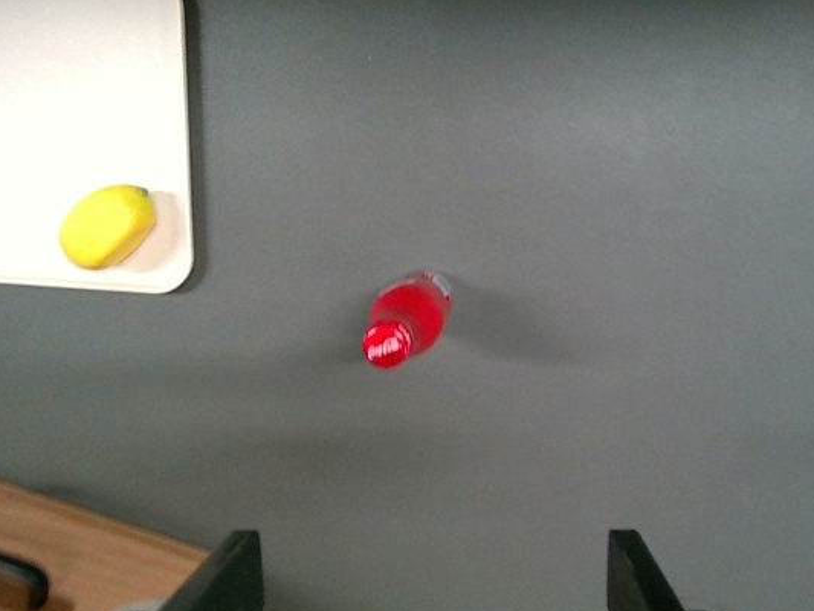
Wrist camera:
1. If the photo were rotated 180 degrees, which side of the yellow fruit near (110, 222) would the bottle near (408, 313) be on, right or left?
left
2. To stop the bottle near (408, 313) from being pushed sideways into the yellow fruit near (110, 222), which side of the bottle near (408, 313) should a stopper go on, right or left, as the camera sees it?
left
